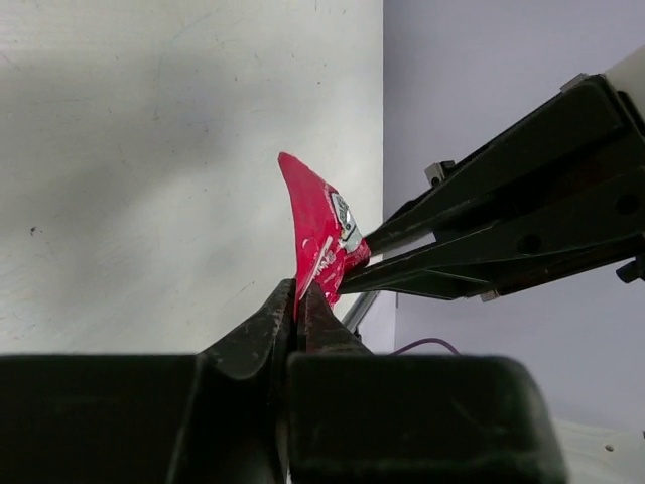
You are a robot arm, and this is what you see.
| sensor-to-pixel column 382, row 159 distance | 59.0 cm |
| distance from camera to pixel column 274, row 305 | 11.4 cm |
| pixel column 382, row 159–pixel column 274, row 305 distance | 51.0 cm |
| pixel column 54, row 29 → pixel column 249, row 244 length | 18.8 cm |
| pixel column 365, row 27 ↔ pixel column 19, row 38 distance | 39.1 cm |
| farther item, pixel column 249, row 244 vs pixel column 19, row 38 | Pixel column 249, row 244 |
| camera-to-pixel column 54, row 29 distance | 16.9 cm |
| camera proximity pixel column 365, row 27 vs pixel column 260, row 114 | Pixel column 260, row 114 |
